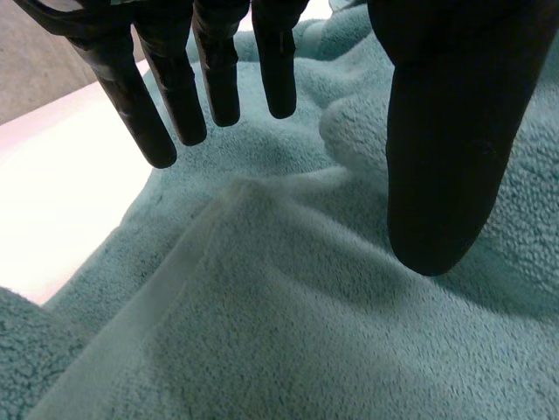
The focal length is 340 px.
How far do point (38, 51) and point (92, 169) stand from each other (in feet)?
0.996

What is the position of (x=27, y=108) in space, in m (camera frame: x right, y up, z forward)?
(-0.408, 0.168, 0.549)

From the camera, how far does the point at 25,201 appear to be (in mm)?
354

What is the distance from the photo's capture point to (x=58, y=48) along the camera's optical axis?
1.795ft

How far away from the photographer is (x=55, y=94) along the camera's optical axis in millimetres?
567

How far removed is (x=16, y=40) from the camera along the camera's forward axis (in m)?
0.512

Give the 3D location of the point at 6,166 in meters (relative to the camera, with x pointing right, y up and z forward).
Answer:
(-0.333, 0.056, 0.413)

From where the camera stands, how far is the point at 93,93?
1.802 feet

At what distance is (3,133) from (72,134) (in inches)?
5.18

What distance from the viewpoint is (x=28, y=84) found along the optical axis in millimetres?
538

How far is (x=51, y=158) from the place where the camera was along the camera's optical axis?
1.354 feet

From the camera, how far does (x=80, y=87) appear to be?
58.5 cm

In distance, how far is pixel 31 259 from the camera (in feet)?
0.980

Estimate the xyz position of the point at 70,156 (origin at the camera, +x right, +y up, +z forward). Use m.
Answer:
(-0.253, 0.068, 0.410)
